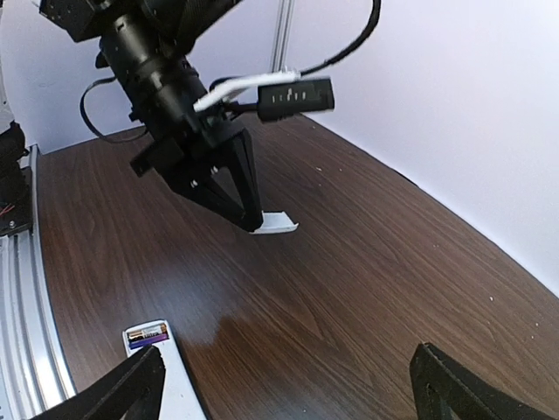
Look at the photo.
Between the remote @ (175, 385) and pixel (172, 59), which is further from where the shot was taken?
remote @ (175, 385)
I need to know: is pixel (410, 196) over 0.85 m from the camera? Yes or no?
No
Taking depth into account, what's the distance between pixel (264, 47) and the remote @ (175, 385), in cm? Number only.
89.4
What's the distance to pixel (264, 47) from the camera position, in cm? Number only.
83.0
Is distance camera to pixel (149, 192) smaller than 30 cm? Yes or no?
No
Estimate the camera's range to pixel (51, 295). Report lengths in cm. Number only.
28.6
